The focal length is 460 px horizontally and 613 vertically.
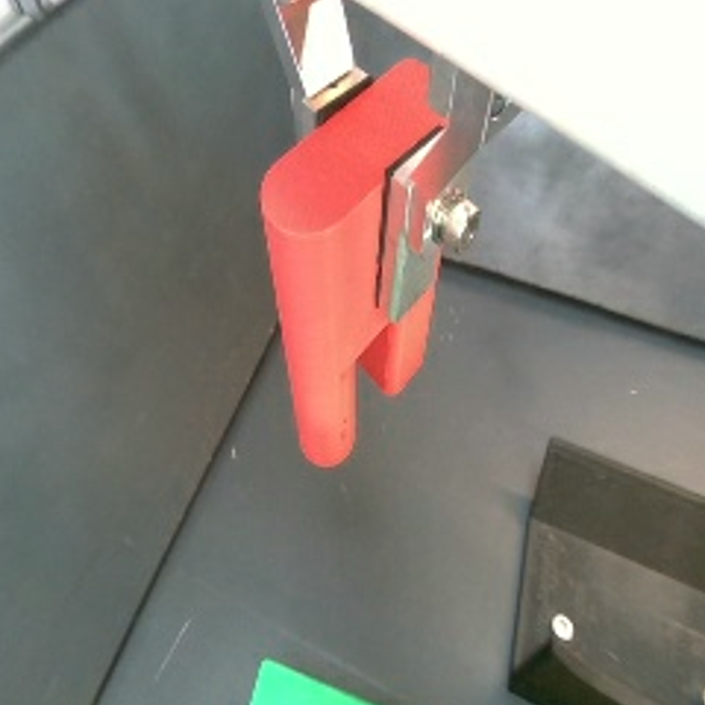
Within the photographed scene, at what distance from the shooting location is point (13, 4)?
67.7 cm

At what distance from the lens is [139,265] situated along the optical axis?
11.54 inches

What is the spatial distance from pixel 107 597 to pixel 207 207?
0.203 meters

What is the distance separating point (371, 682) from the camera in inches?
10.12

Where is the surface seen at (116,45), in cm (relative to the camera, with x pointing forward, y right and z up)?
(29.7, -15.7, 15.3)

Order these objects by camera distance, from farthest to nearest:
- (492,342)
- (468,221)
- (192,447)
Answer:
(492,342), (192,447), (468,221)

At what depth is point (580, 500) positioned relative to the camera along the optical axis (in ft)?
0.924

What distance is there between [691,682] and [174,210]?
0.373 meters

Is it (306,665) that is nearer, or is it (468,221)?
(468,221)

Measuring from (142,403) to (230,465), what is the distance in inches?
2.68

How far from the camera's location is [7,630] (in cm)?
22.4

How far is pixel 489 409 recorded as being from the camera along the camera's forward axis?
0.336m

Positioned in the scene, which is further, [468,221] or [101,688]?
[101,688]

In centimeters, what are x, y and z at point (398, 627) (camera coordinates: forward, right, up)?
(27.0, 2.7, -12.1)

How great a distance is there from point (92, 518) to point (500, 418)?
0.268 meters

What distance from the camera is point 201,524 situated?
0.982ft

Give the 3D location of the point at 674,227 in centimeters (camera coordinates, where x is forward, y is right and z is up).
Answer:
(34.5, 23.8, 6.9)

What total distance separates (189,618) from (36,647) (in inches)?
3.06

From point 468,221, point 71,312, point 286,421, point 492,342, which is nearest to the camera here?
point 468,221

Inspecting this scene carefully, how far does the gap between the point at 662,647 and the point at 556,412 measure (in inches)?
4.73

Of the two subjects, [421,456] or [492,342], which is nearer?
[421,456]

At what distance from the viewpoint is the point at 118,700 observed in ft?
0.832

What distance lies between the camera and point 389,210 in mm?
130
